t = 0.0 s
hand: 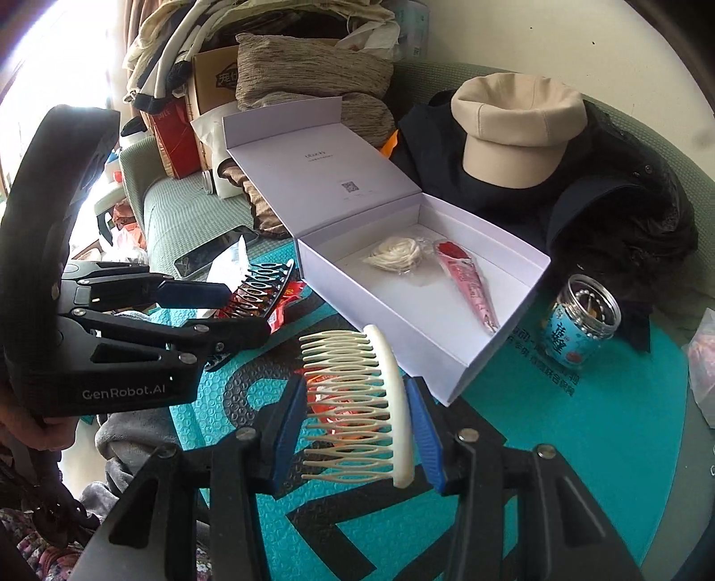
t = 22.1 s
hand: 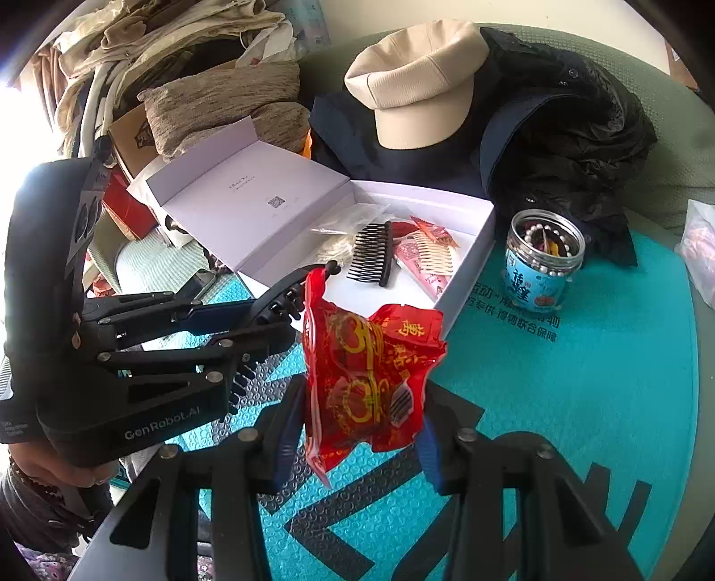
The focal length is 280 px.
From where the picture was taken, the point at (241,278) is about 31 cm away.
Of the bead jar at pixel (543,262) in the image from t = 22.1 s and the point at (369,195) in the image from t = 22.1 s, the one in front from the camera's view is the bead jar at pixel (543,262) in the image from t = 22.1 s.
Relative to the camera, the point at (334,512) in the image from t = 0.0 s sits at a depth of 16 cm.
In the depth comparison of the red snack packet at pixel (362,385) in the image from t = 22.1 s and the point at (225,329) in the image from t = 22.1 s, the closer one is the red snack packet at pixel (362,385) in the image from t = 22.1 s.
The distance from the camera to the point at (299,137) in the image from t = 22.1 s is 49 cm.
